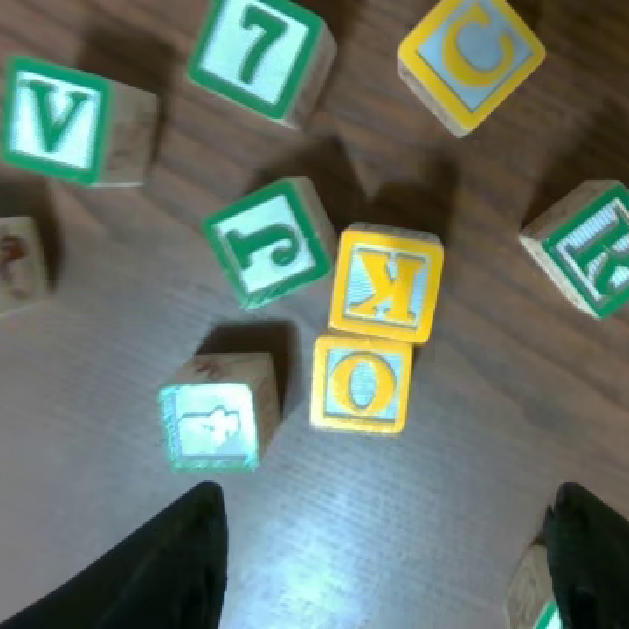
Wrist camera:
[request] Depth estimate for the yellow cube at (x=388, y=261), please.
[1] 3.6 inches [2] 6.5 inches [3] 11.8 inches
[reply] [2] 6.5 inches
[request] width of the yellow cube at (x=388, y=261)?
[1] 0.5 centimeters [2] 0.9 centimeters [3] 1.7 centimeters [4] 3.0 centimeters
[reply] [4] 3.0 centimeters
